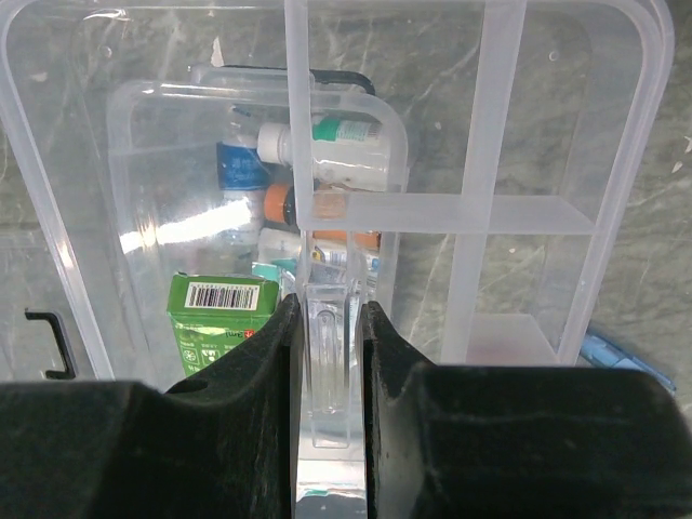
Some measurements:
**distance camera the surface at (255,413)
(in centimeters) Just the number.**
7.2

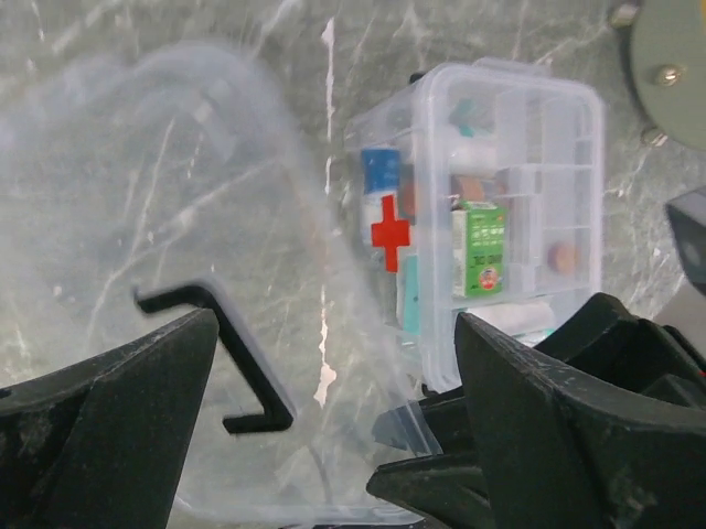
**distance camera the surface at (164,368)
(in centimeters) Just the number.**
10.8

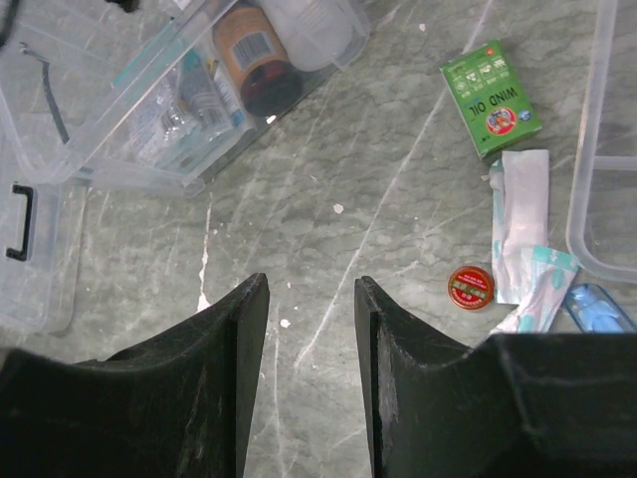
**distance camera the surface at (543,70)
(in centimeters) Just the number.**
22.3

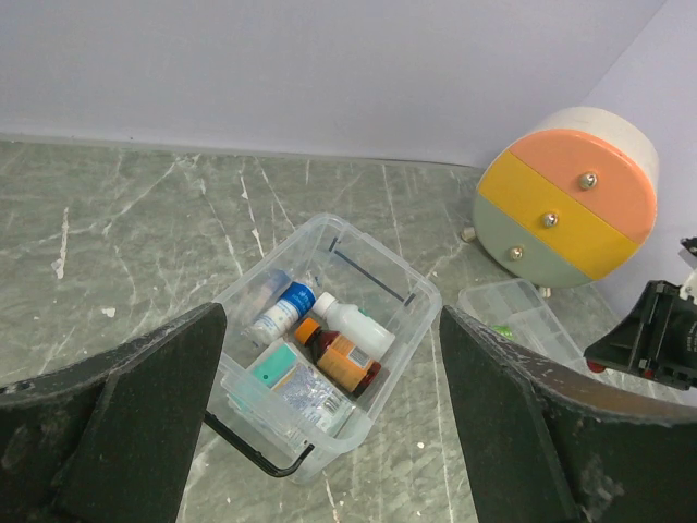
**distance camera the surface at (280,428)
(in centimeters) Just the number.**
32.1

